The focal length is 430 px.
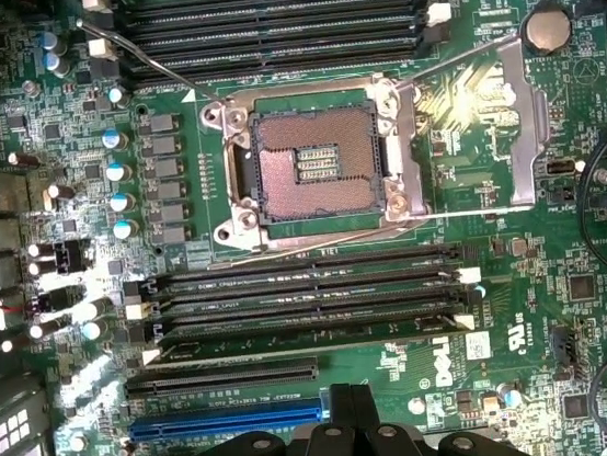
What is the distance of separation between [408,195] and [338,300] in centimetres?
5.9

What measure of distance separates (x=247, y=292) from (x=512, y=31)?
0.176m

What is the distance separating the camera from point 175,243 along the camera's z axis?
0.681 feet

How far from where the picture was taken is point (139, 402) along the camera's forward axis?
8.30 inches

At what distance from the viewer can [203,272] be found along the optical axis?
8.10 inches

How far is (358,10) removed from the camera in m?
0.200

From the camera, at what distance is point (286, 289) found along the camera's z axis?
203 mm

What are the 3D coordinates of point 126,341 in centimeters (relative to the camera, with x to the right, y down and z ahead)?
(-8.6, 5.5, 21.0)

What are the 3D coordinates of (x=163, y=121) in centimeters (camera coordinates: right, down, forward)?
(-6.4, -4.9, 20.0)

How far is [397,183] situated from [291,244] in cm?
5.7

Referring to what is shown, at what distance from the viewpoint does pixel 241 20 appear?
0.661ft

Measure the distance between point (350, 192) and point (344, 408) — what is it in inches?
4.17

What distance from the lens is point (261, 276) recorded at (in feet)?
0.672

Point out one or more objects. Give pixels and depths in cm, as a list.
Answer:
- open CPU socket [318, 167]: 20.5 cm
- ram [310, 327]: 20.3 cm

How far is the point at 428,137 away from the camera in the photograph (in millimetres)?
204
